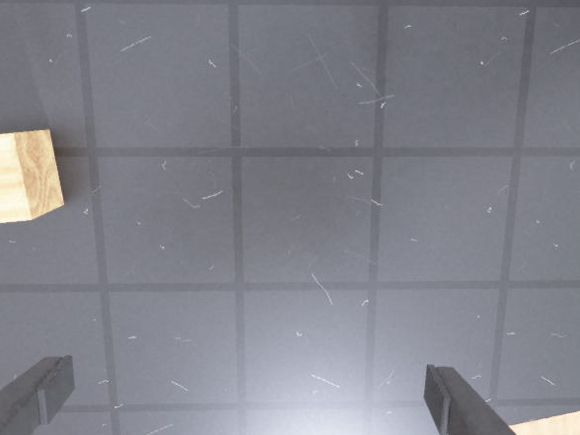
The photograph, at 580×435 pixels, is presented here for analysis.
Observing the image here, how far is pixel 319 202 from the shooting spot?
0.650ft

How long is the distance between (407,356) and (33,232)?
161mm

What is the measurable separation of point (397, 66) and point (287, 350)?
122mm

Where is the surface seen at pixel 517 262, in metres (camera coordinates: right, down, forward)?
(0.093, 0.019, 0.205)

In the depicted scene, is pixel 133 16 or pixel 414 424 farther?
pixel 414 424

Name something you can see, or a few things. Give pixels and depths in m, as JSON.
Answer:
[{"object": "cube", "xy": [16, 177], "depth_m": 0.165}]

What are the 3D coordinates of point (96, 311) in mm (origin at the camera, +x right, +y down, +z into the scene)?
(-79, 38, 206)

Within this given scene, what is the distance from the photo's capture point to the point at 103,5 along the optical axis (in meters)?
0.181

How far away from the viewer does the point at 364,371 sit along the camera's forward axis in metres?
0.215

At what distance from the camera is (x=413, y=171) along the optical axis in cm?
19.6

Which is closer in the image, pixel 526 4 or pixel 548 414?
pixel 526 4

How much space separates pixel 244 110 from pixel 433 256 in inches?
3.74

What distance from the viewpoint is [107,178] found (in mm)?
194

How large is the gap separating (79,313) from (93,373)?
0.027 metres

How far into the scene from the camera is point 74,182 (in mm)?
194

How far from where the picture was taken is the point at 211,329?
209mm

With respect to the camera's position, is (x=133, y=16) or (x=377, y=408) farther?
(x=377, y=408)

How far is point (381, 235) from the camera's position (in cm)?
20.2
